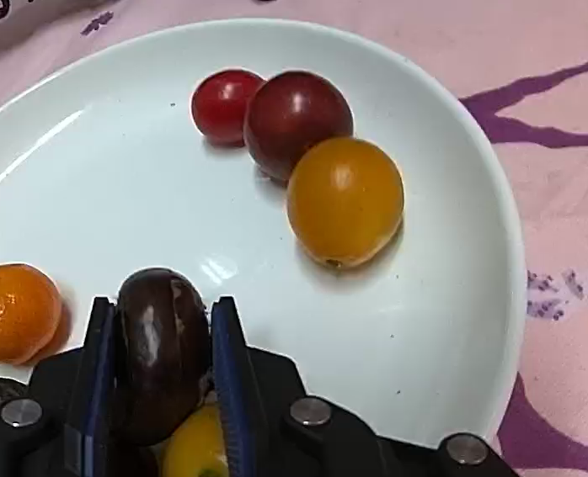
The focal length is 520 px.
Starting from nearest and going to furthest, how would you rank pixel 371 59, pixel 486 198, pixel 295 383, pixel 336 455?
pixel 336 455 → pixel 295 383 → pixel 486 198 → pixel 371 59

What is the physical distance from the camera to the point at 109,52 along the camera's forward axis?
230 mm

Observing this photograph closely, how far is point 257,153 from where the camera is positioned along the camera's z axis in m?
0.177

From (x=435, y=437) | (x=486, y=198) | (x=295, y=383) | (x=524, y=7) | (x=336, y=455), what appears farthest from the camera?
(x=524, y=7)

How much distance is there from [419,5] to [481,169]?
0.467 feet

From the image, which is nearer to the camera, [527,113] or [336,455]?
[336,455]

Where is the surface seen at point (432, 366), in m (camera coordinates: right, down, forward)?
(0.039, 0.035, 0.135)

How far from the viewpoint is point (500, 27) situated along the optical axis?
22.3cm

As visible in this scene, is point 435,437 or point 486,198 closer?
point 435,437

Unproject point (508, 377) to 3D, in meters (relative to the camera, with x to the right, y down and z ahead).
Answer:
(0.049, 0.031, 0.107)

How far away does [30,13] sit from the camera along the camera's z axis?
1.188 ft

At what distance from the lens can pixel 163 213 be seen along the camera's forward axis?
0.201 metres

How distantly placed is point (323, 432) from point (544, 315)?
0.099 meters

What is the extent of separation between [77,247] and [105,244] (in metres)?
0.014

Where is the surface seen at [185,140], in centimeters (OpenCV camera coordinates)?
(-4.7, -4.3, 22.1)

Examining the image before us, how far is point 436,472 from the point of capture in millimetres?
76

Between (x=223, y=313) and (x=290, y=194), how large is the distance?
0.177ft

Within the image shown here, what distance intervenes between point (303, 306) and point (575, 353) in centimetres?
8.9

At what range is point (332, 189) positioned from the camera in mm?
147

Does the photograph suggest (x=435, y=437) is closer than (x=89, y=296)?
Yes

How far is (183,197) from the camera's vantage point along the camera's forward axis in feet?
0.665

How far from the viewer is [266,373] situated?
97mm

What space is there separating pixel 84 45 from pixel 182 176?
0.170 m
